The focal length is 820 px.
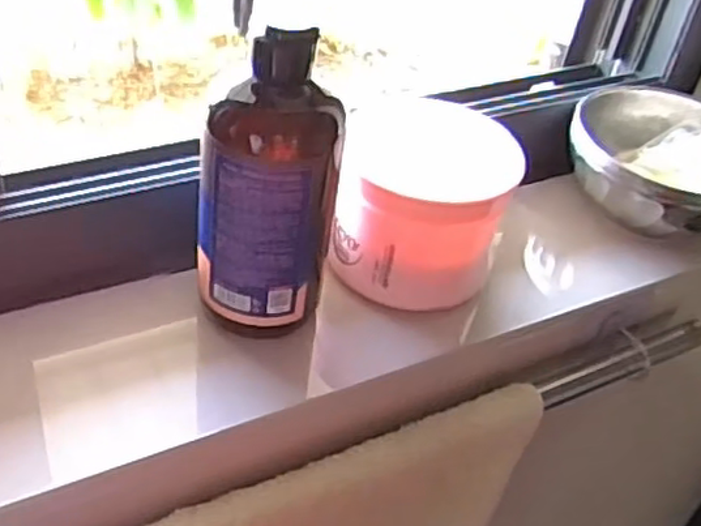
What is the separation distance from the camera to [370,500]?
17.83 inches

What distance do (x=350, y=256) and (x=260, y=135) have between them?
11.7 cm

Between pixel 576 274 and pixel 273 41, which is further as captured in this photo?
pixel 576 274

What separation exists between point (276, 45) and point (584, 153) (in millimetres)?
274

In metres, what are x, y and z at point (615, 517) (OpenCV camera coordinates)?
(0.330, 0.319, 1.029)

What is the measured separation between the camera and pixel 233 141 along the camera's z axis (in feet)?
1.253

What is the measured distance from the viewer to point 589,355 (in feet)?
1.792

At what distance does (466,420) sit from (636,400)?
1.849 feet

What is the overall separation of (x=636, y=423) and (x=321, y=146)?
0.724m

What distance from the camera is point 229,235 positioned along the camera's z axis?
15.92 inches

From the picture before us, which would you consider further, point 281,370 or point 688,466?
point 688,466

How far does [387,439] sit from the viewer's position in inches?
17.95

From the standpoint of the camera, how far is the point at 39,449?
0.602 metres

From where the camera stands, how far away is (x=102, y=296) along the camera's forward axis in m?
0.713

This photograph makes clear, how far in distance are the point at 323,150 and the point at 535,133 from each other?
24.9cm

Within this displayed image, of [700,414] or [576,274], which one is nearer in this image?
[576,274]

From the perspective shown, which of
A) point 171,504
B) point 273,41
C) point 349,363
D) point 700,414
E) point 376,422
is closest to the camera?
point 273,41

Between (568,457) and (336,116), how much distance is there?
0.775m

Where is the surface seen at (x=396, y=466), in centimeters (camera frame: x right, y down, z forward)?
(2.5, 11.5, 45.8)

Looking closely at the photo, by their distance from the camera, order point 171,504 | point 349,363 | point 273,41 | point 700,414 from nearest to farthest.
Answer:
point 273,41, point 171,504, point 349,363, point 700,414

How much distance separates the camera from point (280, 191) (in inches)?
15.12

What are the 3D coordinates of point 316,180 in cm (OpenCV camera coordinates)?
(-1.7, -3.9, 39.5)

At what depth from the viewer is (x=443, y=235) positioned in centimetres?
46.5
